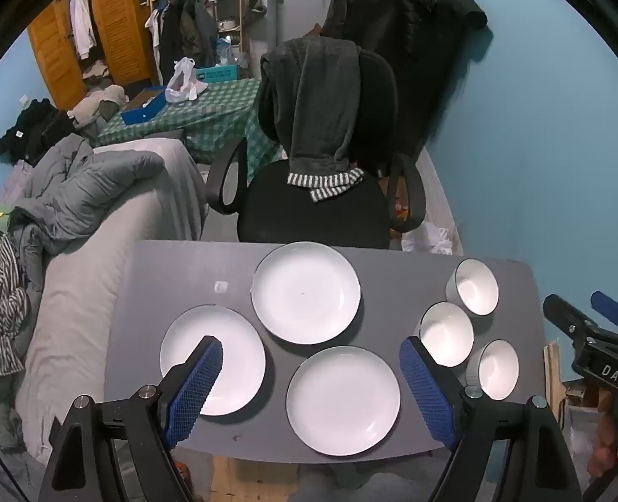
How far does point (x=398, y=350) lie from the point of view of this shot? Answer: About 38.6 cm.
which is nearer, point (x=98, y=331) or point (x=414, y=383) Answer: Point (x=414, y=383) is closest.
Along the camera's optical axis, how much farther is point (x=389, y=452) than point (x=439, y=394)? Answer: Point (x=389, y=452) is 23.1 cm farther back.
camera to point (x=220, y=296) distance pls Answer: Somewhere near 41.4 cm.
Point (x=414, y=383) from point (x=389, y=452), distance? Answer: approx 34.4 cm
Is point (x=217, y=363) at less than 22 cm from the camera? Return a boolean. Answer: true
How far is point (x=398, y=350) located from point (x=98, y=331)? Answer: Straight line: 81.6 cm.
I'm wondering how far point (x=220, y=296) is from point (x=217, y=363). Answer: Straight line: 33.7 cm.
